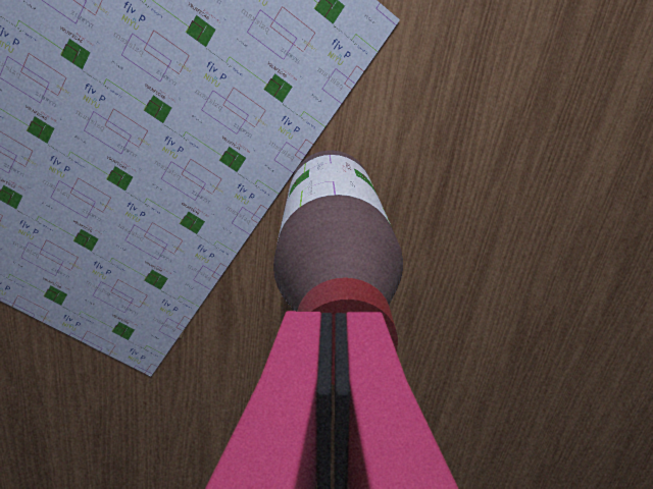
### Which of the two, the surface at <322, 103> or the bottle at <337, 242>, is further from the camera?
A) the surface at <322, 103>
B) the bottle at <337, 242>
A) the surface at <322, 103>

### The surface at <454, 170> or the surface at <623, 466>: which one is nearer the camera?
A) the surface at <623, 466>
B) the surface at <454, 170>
B) the surface at <454, 170>

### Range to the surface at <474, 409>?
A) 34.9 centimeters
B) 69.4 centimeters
A) 34.9 centimeters

